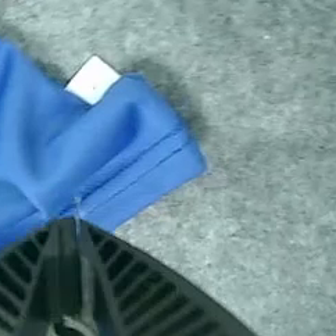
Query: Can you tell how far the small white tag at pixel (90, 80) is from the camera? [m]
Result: Maybe 0.228m.
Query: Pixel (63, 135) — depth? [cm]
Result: I'd say 21.4cm.
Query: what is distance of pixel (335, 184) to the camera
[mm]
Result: Roughly 243mm from the viewpoint.
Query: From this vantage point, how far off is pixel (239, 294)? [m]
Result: The camera is 0.251m from pixel (239, 294).
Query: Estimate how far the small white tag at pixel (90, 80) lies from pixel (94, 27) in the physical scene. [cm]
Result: It comes to 2.0cm.
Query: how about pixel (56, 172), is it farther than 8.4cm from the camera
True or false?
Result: true
